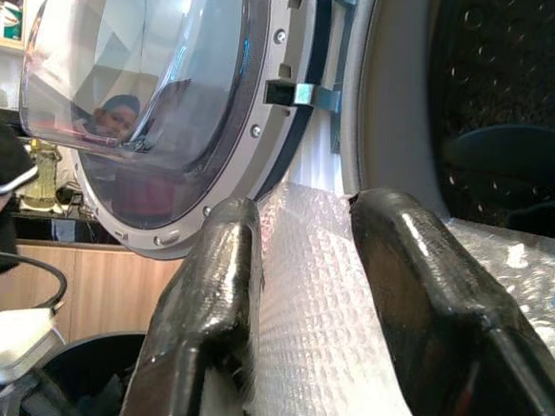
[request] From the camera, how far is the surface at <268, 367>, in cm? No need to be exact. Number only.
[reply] 26
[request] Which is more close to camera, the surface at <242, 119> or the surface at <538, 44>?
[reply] surface at <242, 119>
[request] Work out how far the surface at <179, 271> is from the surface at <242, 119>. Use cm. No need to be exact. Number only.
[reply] 27
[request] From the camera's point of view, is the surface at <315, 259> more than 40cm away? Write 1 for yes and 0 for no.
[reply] 0
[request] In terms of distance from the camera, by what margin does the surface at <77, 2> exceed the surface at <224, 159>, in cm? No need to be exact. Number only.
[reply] 14
